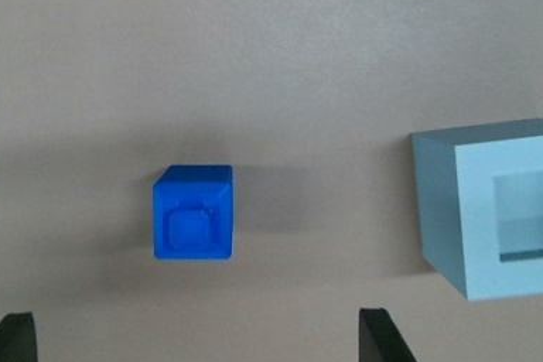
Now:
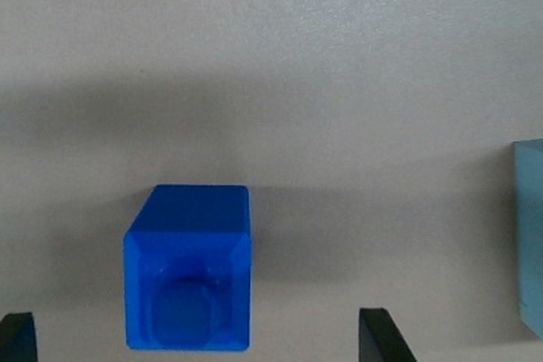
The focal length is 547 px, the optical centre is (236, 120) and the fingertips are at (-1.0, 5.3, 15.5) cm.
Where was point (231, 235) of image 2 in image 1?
[219, 184]
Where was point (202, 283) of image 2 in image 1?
[201, 209]
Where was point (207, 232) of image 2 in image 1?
[204, 182]
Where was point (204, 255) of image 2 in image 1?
[202, 195]
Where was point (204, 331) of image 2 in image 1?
[202, 240]
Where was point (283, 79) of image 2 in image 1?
[254, 93]
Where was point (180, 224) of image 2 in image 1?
[187, 179]
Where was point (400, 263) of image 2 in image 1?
[338, 218]
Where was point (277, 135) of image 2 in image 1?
[251, 131]
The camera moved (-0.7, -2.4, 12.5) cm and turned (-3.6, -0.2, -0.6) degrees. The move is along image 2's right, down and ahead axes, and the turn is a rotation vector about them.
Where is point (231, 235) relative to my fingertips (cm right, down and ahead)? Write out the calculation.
In image 1: (219, 184)
Lens distortion: small
Corrected for the turn = (219, 184) rotated by (3.6, 0.2, 0.6) degrees = (221, 149)
Parallax in y = 149 - 235 = -86 px
Pixels from centre = 149 - 120 = 29 px
Depth = (focal length × move down - pixels from centre × move ahead) / parallax = (547 × (-2.4) - 29 × 12.5) / (-86) = (-1312.8 - 362.5) / (-86) = -1675.3 / (-86) = 19.5 cm
Right of the camera = (x - centre x) × depth / focal length = (231 - 236) × 19.5 / 547 = -0.2 cm
Down from the camera = (y - centre y) × depth / focal length = (235 - 120) × 19.5 / 547 = 4.1 cm
From the fingertips = (right, down, depth) - fingertips = (-0.2, 4.1, 19.5) - (-1.0, 5.3, 15.5) = (0.8, -1.2, 4.0) cm
Is that point where the fingertips would close? no
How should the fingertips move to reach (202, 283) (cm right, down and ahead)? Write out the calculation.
In image 1: (201, 209)
Lens distortion: small
Corrected for the turn = (201, 209) rotated by (3.6, 0.2, 0.6) degrees = (202, 174)
Parallax in y = 174 - 283 = -109 px
Pixels from centre = 174 - 120 = 54 px
Depth = (focal length × move down - pixels from centre × move ahead) / parallax = (547 × (-2.4) - 54 × 12.5) / (-109) = (-1312.8 - 675) / (-109) = -1987.8 / (-109) = 18.2 cm
Right of the camera = (x - centre x) × depth / focal length = (202 - 236) × 18.2 / 547 = -1.1 cm
Down from the camera = (y - centre y) × depth / focal length = (283 - 120) × 18.2 / 547 = 5.4 cm
From the fingertips = (right, down, depth) - fingertips = (-1.1, 5.4, 18.2) - (-1.0, 5.3, 15.5) = (-0.1, 0.1, 2.7) cm
Is that point where the fingertips would close? no
